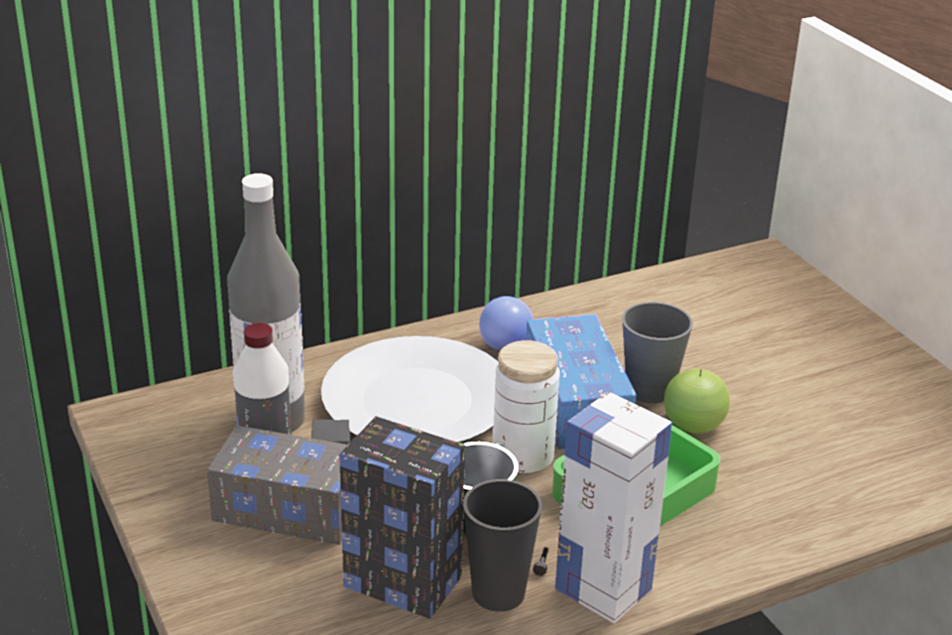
Looking through the camera, the bolt at (540, 565) is about 1.4m away.
Looking through the camera, the bottle at (262, 383) is about 1.5m away.
Looking through the camera, the box at (611, 505) is about 1.3m away.
Looking through the camera, the plate at (415, 386) is about 1.7m away.
Looking through the camera, the spot at pixel (309, 369) is about 1.7m away.
Looking through the camera, the spot at pixel (735, 351) is about 1.8m away.
Seen from the camera, the spot at pixel (215, 515) lies at a depth of 1.5m.
